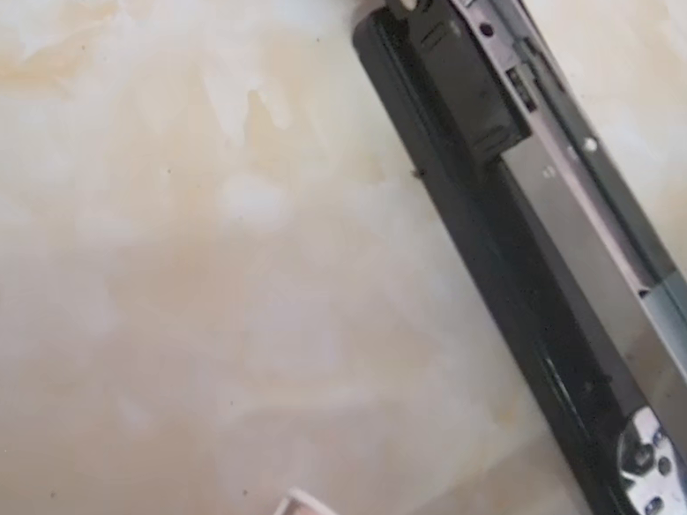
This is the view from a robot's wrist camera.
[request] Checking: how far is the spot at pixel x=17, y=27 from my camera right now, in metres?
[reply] approximately 0.13 m
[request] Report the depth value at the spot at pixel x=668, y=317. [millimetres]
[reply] approximately 142 mm
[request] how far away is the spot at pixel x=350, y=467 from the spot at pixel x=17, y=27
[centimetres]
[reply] approximately 12 cm
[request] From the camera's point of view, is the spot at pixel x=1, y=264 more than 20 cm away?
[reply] no
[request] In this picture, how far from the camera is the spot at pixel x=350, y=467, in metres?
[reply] approximately 0.14 m
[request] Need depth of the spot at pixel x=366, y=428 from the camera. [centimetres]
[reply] approximately 15 cm
